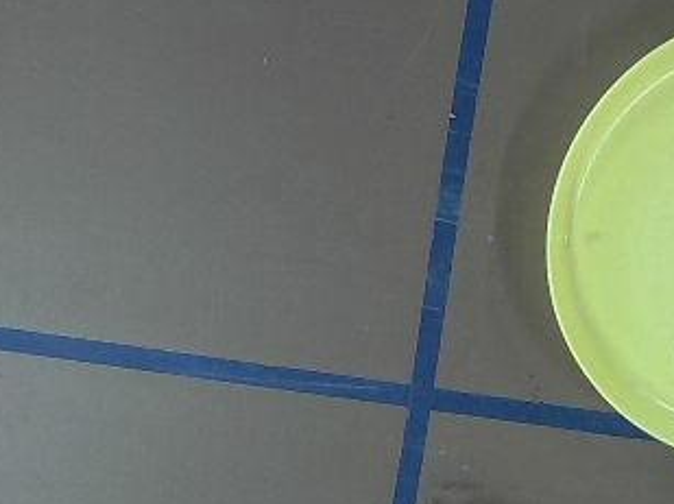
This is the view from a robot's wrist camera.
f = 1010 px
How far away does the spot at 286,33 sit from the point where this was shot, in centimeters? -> 41.9 centimeters
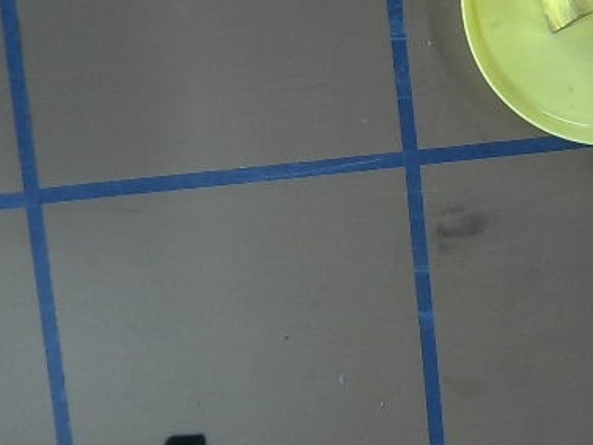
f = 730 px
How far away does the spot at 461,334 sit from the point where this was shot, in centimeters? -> 47.9 centimeters
